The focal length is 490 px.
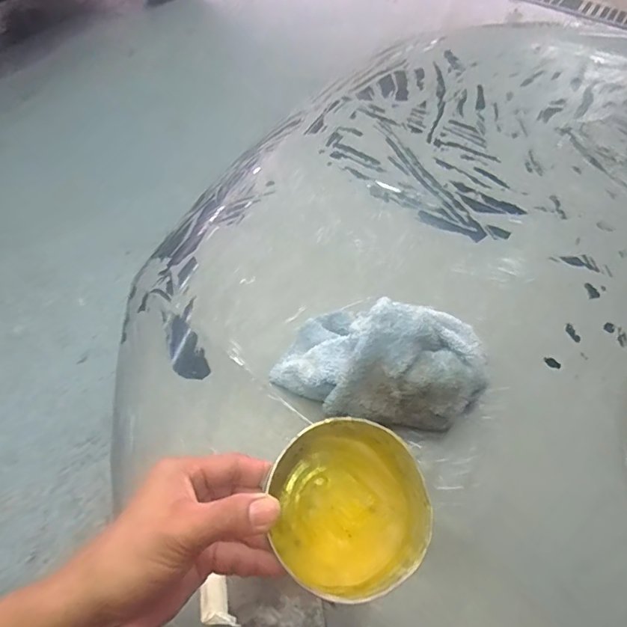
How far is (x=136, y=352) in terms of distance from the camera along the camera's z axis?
1.858 ft

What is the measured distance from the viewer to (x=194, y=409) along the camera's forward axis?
506 millimetres

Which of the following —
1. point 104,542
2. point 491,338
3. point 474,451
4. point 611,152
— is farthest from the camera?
point 611,152

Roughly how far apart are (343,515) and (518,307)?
1.109ft

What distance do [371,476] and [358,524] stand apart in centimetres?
3.2

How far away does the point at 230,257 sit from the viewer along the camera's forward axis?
60.7 centimetres

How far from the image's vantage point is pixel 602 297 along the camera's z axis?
56.8 centimetres

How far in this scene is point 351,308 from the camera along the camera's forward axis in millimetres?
542

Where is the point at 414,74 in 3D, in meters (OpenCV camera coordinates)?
(0.174, -0.411, 0.844)

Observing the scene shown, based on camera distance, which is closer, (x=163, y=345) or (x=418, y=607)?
(x=418, y=607)

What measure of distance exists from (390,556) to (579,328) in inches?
14.22

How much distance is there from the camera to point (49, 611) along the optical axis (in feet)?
0.900

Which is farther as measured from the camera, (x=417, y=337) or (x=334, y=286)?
(x=334, y=286)

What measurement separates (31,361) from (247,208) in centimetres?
122.3

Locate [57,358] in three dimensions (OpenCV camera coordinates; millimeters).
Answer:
(-798, 139, 1533)

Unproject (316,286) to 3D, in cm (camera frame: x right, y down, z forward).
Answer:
(0.3, -3.1, 56.8)

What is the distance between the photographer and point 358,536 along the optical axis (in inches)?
12.94

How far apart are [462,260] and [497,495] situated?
0.273 meters

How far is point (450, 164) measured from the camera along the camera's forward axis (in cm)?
69.4

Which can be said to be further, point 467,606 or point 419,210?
point 419,210

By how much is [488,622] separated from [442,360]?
212mm

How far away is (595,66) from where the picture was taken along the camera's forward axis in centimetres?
86.8

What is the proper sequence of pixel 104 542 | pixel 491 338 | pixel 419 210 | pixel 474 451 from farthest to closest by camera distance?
pixel 419 210 > pixel 491 338 > pixel 474 451 > pixel 104 542
